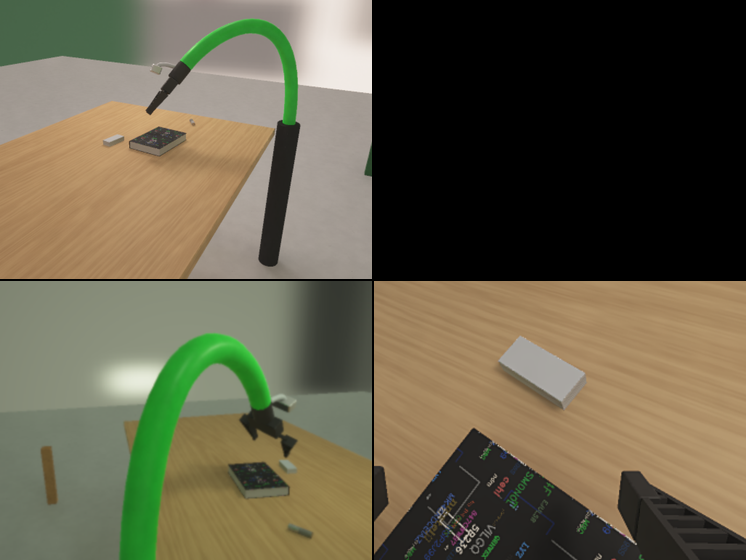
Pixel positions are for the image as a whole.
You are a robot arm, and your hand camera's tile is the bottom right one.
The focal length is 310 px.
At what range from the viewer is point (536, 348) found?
0.854ft

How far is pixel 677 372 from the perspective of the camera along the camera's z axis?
251 mm

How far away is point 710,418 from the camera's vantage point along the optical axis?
9.19 inches

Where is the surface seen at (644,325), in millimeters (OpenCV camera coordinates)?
(71, -81, 272)

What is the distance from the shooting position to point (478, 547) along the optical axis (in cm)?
19.6

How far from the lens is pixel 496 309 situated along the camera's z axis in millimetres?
307

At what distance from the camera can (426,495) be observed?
8.46 inches

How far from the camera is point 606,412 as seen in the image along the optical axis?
0.810 ft

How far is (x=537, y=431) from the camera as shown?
250mm

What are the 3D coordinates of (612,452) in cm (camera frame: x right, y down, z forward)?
(3.8, 2.4, 23.4)

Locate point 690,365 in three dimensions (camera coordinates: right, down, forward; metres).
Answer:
(0.100, -0.042, 0.251)

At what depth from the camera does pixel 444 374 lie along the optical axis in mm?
286
